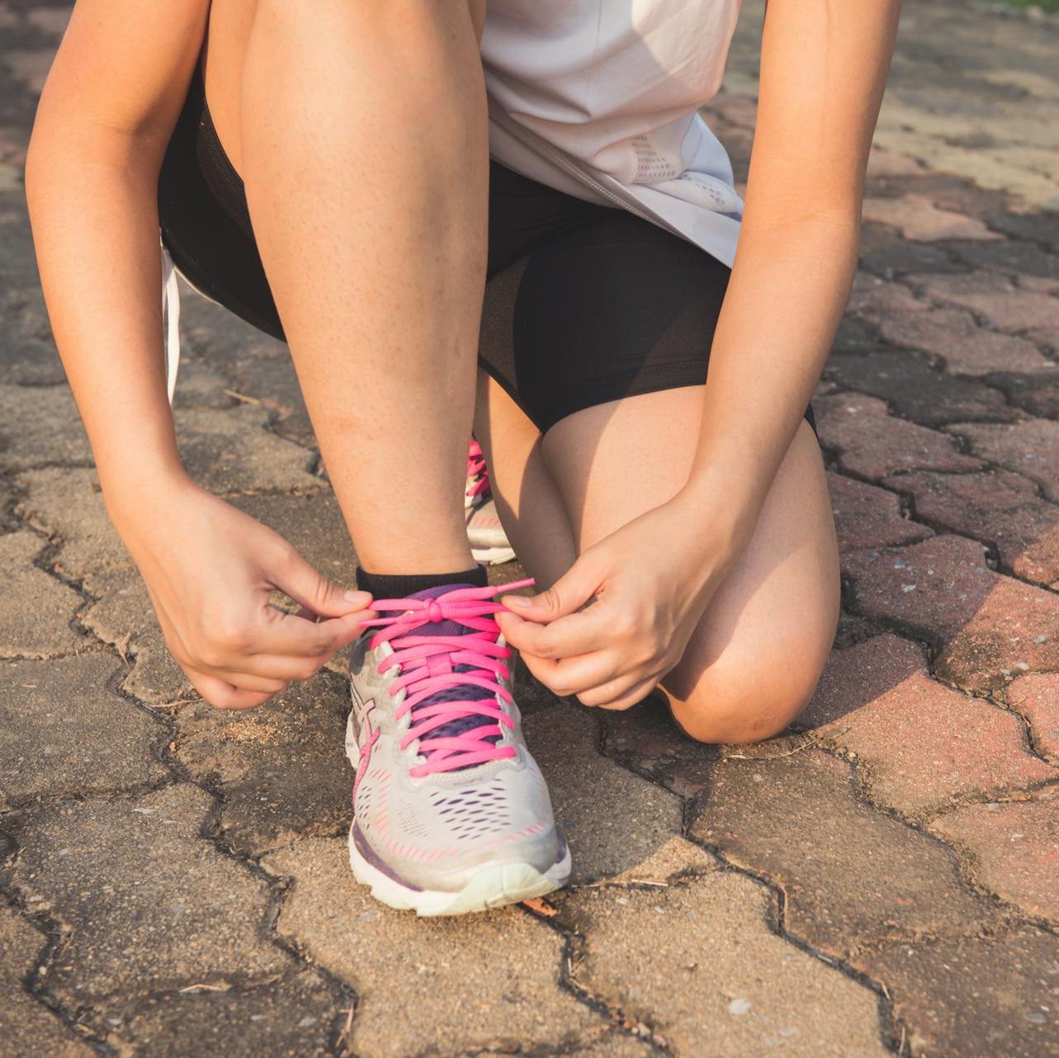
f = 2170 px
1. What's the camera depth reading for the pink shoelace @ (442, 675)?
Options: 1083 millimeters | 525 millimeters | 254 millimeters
1083 millimeters
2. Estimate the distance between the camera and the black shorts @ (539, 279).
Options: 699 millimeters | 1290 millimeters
1290 millimeters
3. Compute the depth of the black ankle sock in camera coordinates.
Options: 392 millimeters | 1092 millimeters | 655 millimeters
1092 millimeters
